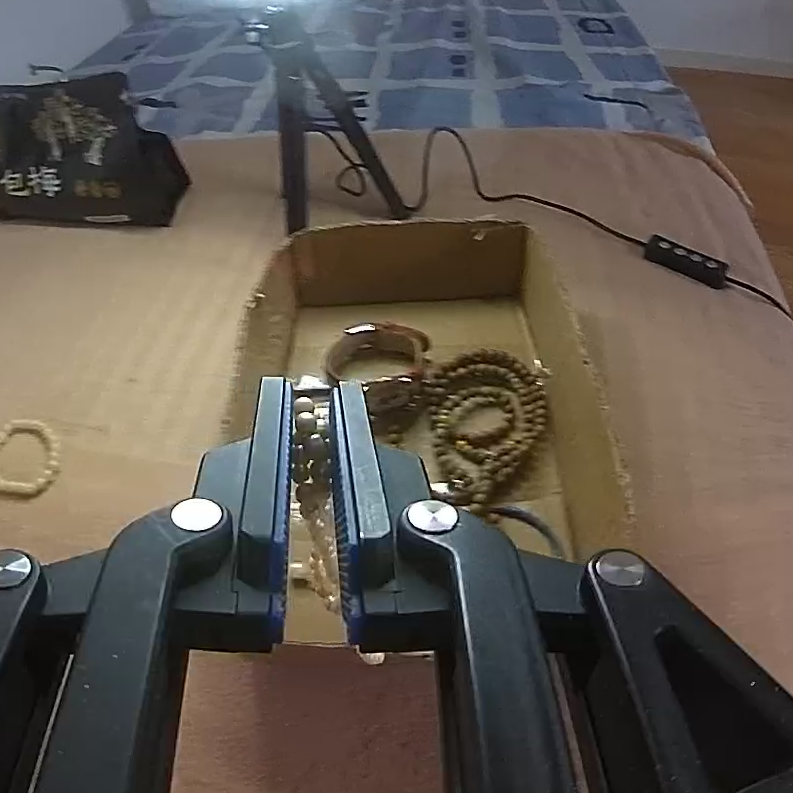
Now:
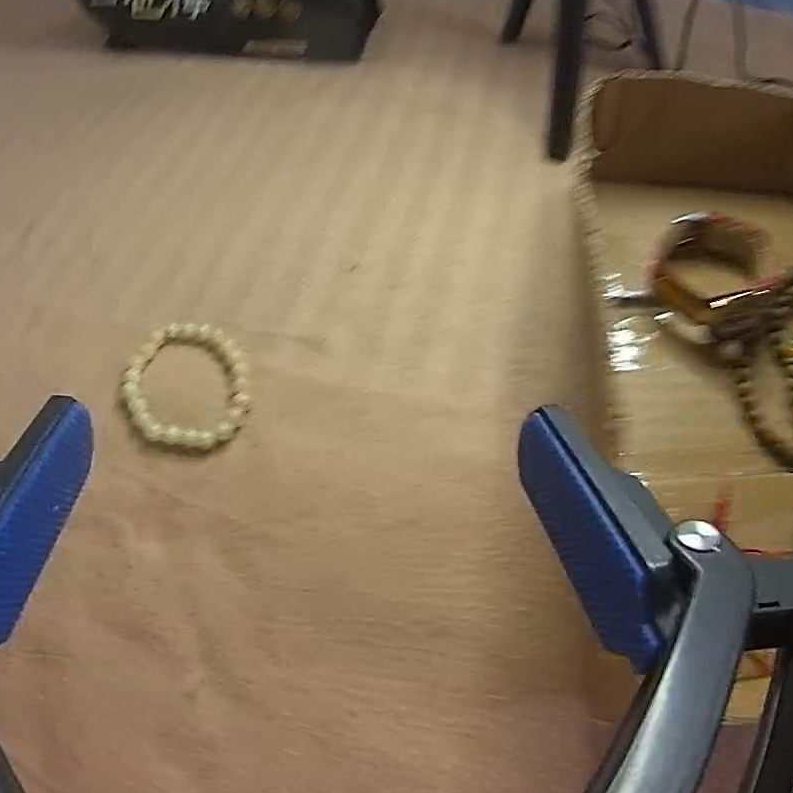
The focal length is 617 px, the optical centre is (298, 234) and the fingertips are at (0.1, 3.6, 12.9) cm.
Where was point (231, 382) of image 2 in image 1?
[48, 454]
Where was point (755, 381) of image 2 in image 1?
[407, 443]
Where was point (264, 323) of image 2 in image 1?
[73, 417]
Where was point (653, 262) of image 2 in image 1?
[326, 364]
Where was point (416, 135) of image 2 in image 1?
[194, 282]
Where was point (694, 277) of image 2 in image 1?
[364, 371]
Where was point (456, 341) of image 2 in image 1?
[189, 424]
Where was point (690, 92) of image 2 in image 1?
[371, 233]
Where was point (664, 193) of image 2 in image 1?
[363, 311]
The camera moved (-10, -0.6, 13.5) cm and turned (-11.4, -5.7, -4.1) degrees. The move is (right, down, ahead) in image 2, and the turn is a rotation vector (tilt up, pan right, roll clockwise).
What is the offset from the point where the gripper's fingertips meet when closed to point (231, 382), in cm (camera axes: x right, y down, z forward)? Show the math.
Same point in image 1: (48, 454)
Lens distortion: too large to triangulate
Estimated depth ≈ 25.1 cm
Right of the camera ≈ -2.8 cm
Down from the camera ≈ 6.2 cm
From the fingertips = (right, down, depth) − fingertips = (-2.8, 6.2, 25.1) − (0.1, 3.6, 12.9) = (-2.9, 2.6, 12.2) cm
Between the fingers? no
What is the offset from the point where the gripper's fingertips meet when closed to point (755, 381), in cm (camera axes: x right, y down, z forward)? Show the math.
Same point in image 1: (407, 443)
Lens distortion: too large to triangulate
Estimated depth ≈ 19.6 cm
Right of the camera ≈ 18.8 cm
Down from the camera ≈ 6.0 cm
From the fingertips = (right, down, depth) − fingertips = (18.8, 6.0, 19.6) − (0.1, 3.6, 12.9) = (18.7, 2.4, 6.7) cm
Between the fingers? no
